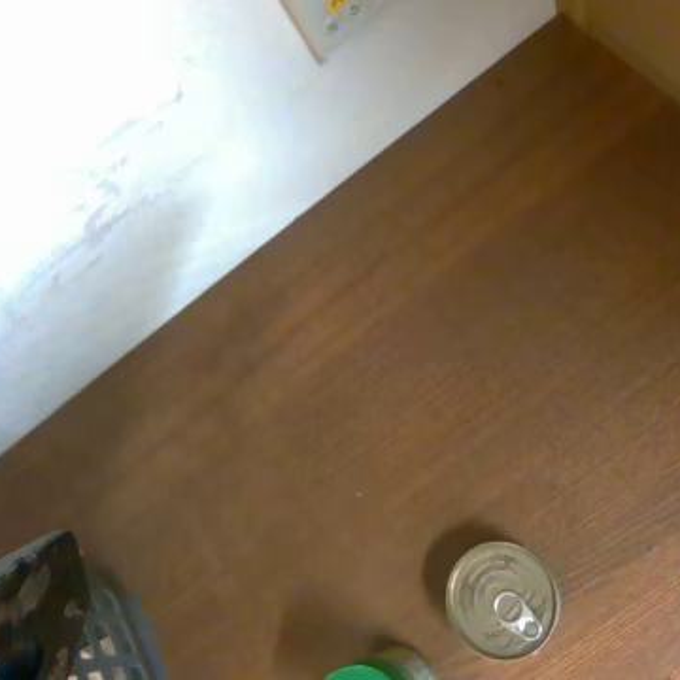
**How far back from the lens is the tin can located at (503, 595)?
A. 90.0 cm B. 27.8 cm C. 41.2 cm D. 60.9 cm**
C

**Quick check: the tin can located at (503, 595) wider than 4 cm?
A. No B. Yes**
B

